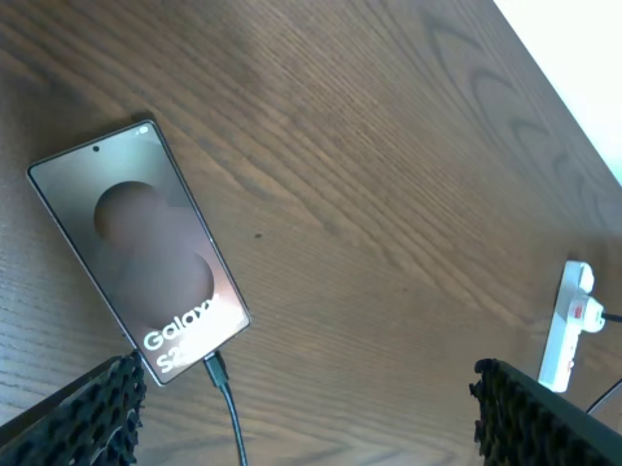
What distance lies between the phone near (112, 188) and the tips of the gripper in cm? 21.1 cm
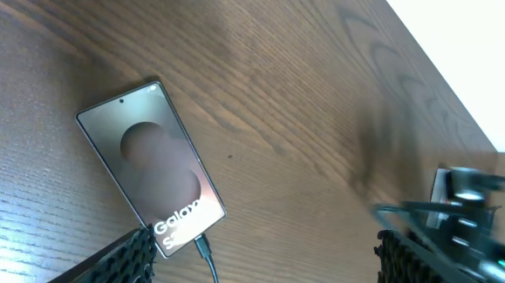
What distance lies between the phone near (133, 128) and the tips of the gripper in cm? 21.3 cm
